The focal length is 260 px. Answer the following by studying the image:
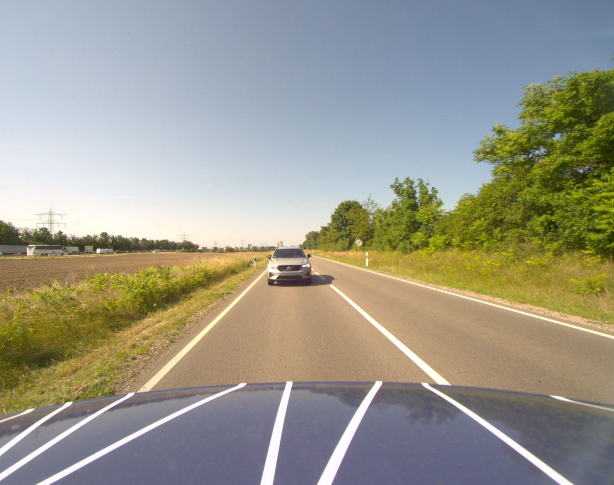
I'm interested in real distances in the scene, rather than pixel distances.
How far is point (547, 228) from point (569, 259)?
169 cm

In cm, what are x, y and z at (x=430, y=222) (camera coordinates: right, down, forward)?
(860, -139, 1932)

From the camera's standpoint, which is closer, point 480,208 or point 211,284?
point 211,284

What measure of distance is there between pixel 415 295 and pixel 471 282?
9.19ft

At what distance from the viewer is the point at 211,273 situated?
13.2 meters

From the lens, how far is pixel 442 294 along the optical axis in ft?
29.6

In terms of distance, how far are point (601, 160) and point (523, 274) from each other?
3973 mm

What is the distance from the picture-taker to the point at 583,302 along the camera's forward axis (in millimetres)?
7410

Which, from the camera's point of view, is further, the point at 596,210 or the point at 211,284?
the point at 211,284

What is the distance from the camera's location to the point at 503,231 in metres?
13.7

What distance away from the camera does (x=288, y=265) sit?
1048 cm

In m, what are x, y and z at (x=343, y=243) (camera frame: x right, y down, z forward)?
(5.76, 0.27, 43.71)

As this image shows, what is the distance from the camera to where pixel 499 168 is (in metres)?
14.7

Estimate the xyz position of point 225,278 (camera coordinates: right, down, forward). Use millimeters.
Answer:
(-4934, 2186, 15536)

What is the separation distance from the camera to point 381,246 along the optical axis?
92.8ft

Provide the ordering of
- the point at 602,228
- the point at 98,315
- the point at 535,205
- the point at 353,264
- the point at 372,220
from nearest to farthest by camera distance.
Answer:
the point at 98,315 < the point at 602,228 < the point at 535,205 < the point at 353,264 < the point at 372,220

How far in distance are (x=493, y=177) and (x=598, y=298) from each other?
8.10 meters

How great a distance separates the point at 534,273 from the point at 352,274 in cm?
792

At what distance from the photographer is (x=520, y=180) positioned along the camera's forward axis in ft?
44.5

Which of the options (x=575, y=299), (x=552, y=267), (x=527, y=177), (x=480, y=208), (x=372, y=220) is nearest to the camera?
(x=575, y=299)

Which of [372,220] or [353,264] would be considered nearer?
[353,264]

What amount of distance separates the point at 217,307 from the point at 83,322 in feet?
10.1

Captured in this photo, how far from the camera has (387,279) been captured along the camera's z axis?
13.2 meters
